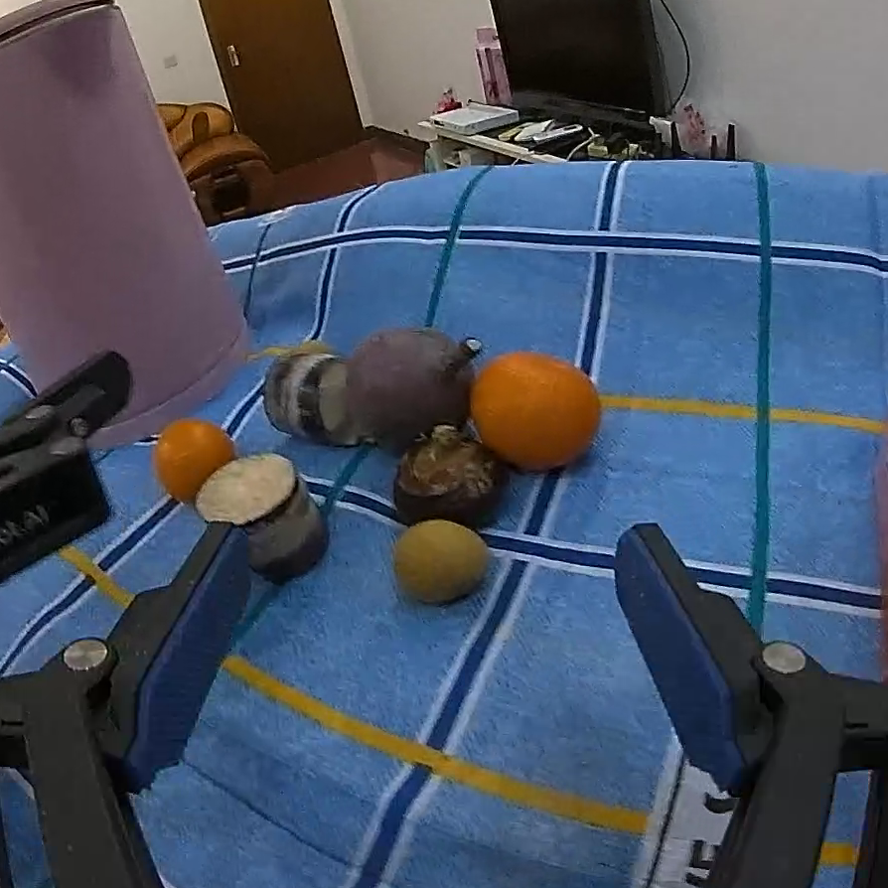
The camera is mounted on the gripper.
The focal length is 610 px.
Taking depth into account, the blue cloth at (304, 849) and the pink cylinder at (73, 199) are 27.5 centimetres apart.
A gripper closing on the round brownish-green fruit at (442, 562) needs an opening of about 3.0 centimetres.
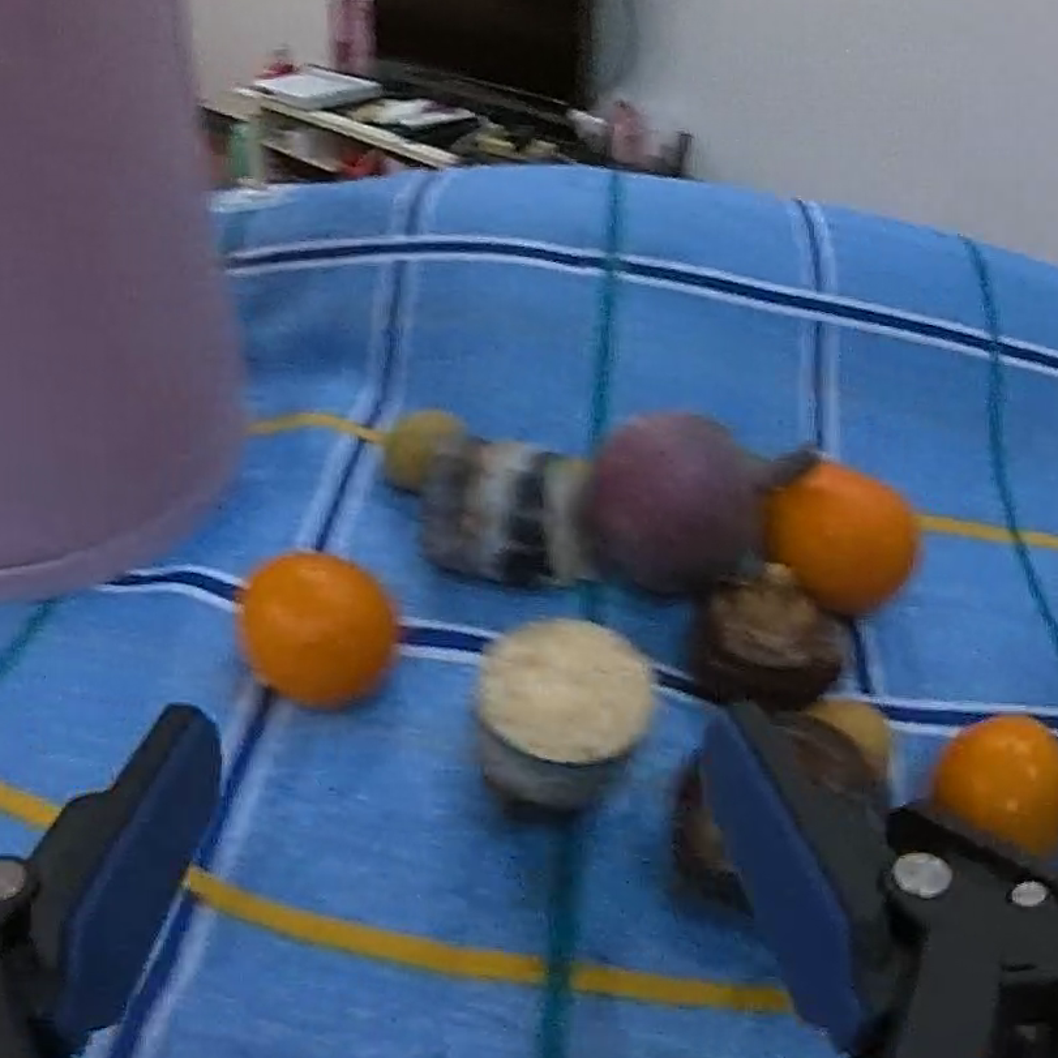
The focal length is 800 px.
A gripper closing on the orange at (312, 615) needs an opening of about 3.9 centimetres.
